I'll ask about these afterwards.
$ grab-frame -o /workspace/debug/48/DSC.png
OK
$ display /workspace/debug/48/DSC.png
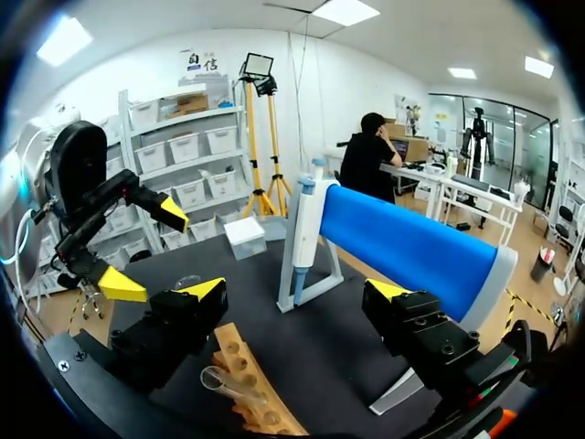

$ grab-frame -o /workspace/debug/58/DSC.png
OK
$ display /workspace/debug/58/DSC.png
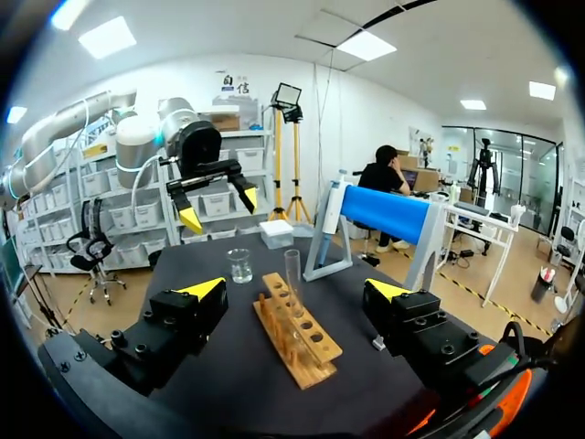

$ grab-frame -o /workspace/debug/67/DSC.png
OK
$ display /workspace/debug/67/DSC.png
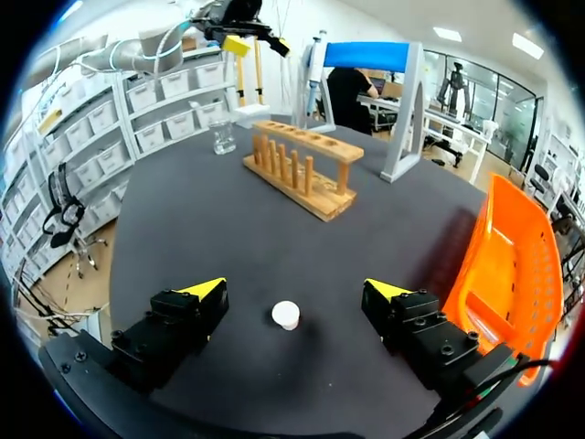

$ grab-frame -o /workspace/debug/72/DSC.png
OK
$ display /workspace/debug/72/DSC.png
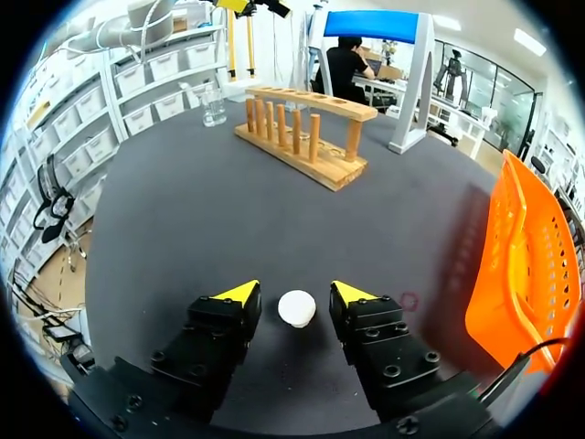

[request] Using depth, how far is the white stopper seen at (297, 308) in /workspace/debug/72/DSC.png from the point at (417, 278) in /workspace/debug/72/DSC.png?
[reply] 10.6 cm
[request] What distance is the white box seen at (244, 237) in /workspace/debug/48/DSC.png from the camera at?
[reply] 53.5 cm
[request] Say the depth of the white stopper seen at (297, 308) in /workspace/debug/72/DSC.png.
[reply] 10.0 cm
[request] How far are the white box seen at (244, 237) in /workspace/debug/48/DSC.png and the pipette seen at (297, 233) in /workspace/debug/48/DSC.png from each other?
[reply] 32.5 cm
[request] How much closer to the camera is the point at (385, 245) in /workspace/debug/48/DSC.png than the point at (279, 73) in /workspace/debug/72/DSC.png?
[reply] 202.7 cm
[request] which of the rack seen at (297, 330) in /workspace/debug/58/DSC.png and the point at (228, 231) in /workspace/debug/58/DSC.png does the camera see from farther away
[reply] the point at (228, 231) in /workspace/debug/58/DSC.png
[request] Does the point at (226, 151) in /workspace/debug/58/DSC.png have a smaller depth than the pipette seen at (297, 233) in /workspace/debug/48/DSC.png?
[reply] no
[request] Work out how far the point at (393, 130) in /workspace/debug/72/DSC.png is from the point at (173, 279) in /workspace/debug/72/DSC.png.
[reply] 45.1 cm
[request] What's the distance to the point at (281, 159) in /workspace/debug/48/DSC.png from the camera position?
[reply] 245.2 cm
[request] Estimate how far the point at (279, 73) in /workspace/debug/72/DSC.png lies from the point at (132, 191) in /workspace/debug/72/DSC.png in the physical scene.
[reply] 275.8 cm
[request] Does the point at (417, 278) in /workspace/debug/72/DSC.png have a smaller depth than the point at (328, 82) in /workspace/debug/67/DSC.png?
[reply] yes
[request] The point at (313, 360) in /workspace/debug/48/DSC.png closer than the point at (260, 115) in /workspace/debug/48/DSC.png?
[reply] yes
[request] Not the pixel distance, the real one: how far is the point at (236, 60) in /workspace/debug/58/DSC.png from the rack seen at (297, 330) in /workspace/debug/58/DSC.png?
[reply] 287.2 cm
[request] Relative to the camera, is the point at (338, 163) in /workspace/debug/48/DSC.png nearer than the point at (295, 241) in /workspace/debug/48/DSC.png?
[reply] no
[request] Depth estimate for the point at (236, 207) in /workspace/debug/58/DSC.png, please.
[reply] 196.8 cm
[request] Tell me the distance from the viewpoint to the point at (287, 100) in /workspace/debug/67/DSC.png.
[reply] 248.4 cm
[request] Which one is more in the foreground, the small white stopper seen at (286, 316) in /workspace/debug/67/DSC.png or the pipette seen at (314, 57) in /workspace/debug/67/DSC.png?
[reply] the small white stopper
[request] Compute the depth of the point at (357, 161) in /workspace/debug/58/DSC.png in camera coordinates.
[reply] 307.6 cm
